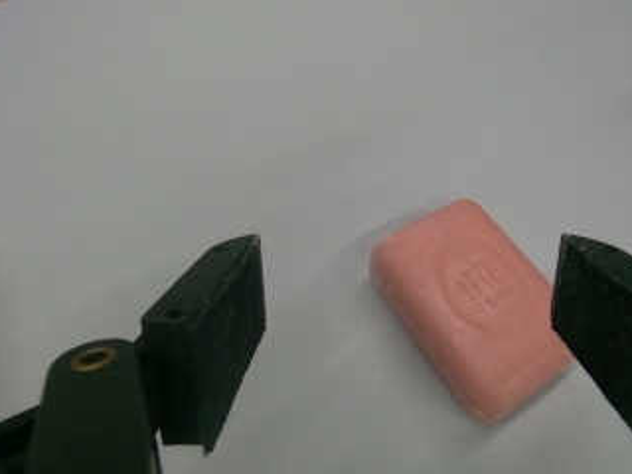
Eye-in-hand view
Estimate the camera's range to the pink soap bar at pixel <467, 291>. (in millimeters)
160 mm
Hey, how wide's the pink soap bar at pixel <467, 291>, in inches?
3.0 in
